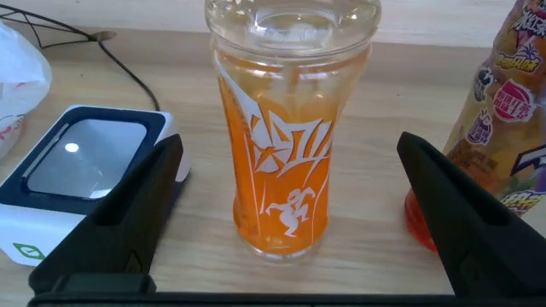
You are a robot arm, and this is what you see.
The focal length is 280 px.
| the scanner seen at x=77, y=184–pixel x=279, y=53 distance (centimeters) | 17.2 |
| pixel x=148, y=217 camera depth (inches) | 3.5 |
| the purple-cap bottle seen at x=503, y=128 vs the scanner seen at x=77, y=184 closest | purple-cap bottle |
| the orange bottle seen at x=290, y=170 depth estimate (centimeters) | 13.7 |
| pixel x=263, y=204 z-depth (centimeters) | 16.0 |
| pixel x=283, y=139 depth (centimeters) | 12.1 |
